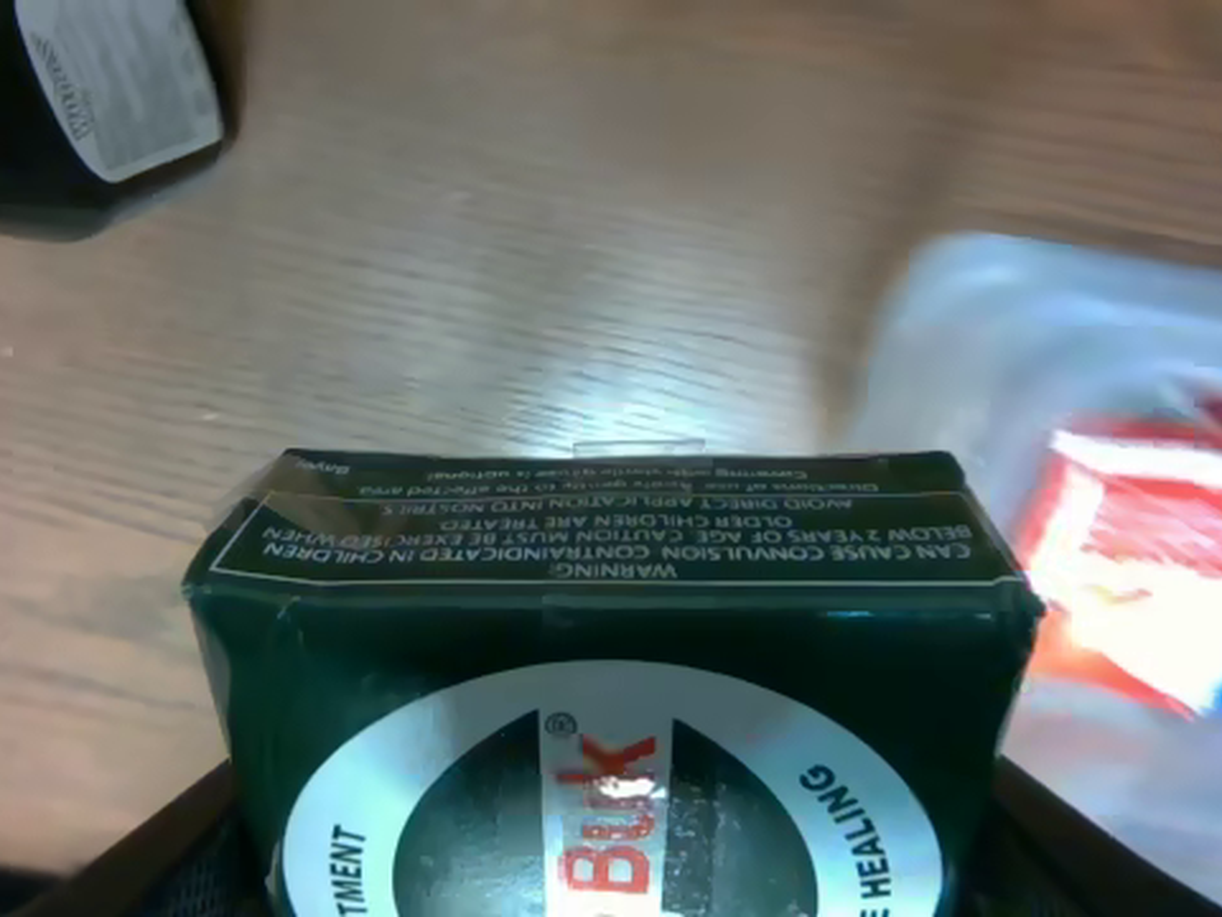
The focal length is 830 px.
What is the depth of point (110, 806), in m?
0.34
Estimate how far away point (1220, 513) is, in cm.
20.0
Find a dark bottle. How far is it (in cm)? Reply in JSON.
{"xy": [3, 115], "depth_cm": 13.0}
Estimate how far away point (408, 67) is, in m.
0.19
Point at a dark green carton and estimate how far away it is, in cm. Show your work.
Position in the image: (614, 686)
Endpoints: (212, 683), (1017, 683)
Size in the image = 1017 - 212 = 805 px
True size ~ 6.0 cm
Distance = focal length * true size / size in the image = 830 * 6.0 / 805 = 6.2 cm
